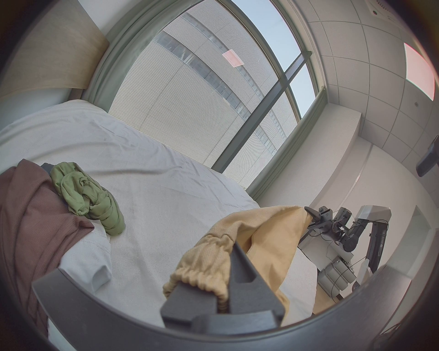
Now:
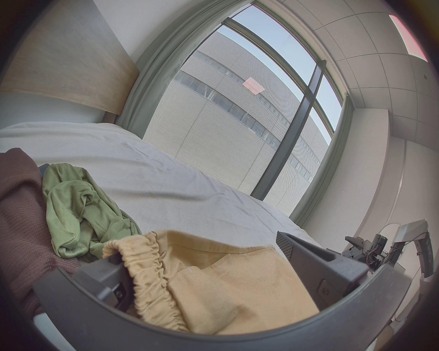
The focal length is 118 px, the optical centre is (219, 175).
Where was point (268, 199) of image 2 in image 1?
[229, 169]
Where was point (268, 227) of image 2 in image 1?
[216, 197]
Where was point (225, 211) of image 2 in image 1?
[179, 182]
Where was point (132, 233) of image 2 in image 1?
[110, 199]
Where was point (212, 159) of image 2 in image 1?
[176, 132]
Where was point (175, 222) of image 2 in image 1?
[136, 191]
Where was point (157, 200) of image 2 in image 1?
[123, 176]
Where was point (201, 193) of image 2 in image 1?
[160, 167]
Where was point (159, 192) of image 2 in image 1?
[124, 169]
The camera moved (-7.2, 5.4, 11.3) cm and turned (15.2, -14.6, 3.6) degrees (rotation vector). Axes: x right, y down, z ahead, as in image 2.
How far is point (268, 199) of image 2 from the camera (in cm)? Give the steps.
Same point in image 1: (229, 169)
Lens distortion: small
With the camera's turn undone = (229, 169) rotated by (-15.2, 14.6, -3.6) degrees = (262, 200)
Parallax in x = 262 - 268 = -6 px, too small to triangulate
Estimated depth ~ 138.9 cm
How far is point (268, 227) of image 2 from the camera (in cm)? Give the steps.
Same point in image 1: (216, 197)
Lens distortion: too large to triangulate
Estimated depth ~ 56.0 cm
